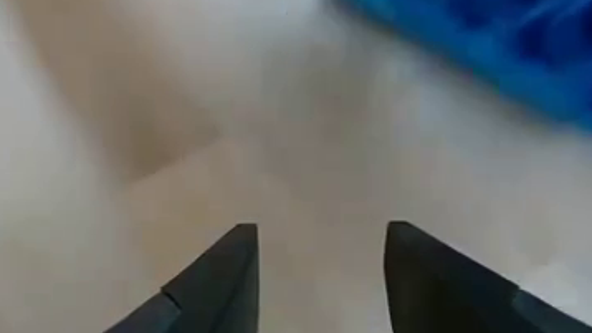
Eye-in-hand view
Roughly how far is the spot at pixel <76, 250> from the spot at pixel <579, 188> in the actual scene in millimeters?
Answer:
122
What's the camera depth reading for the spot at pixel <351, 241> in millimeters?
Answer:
130
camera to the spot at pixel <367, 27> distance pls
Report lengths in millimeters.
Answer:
124
